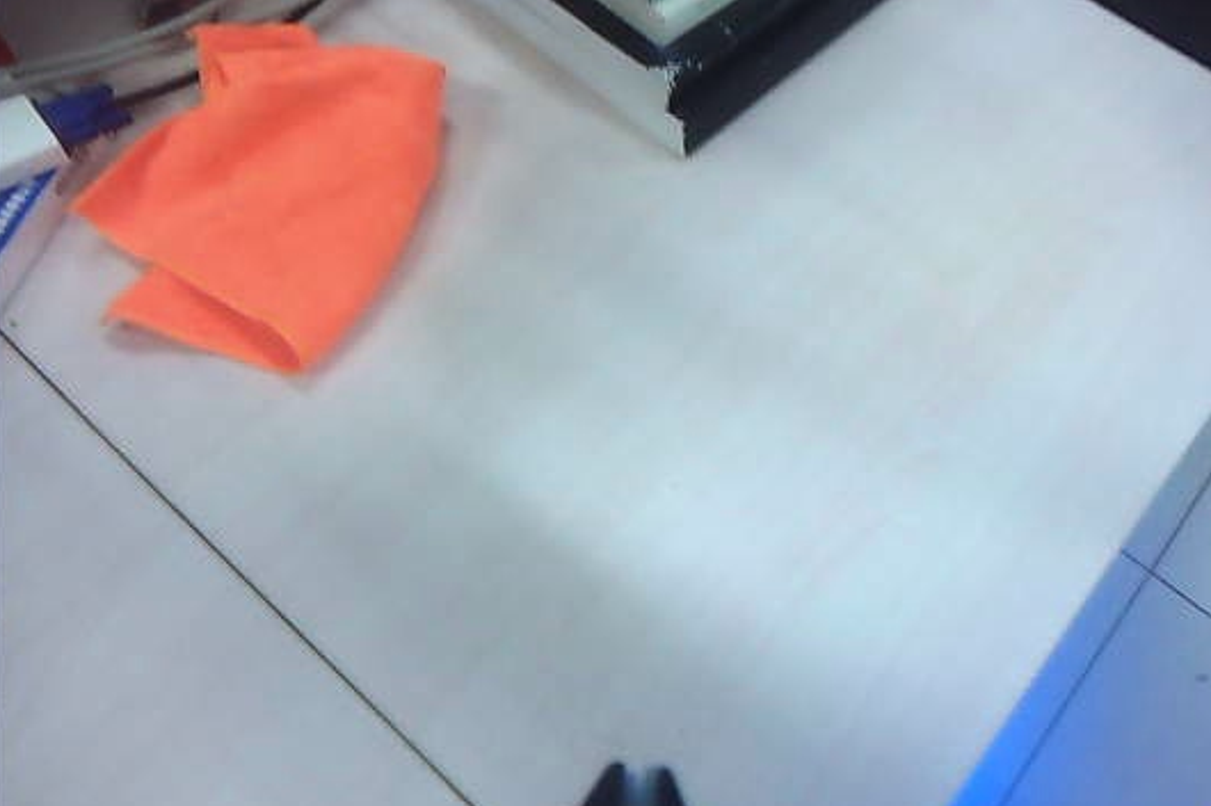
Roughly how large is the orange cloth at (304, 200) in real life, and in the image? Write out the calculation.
Physical span ≈ 14.5 cm
Edges: (134, 146), (408, 233)
Span in the image = sqrt((408 - 134)^2 + (233 - 146)^2) = 287 px
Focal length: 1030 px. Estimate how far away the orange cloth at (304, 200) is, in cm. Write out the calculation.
Depth = focal length * physical span / span in the image = 1030 * 14.5 / 287 = 52.0 cm
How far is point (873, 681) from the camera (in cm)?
47.1
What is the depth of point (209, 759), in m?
0.427
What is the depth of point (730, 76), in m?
0.610
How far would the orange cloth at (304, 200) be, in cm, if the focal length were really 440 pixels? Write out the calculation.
Depth = focal length * physical span / span in the image = 440 * 14.5 / 287 = 22.2 cm
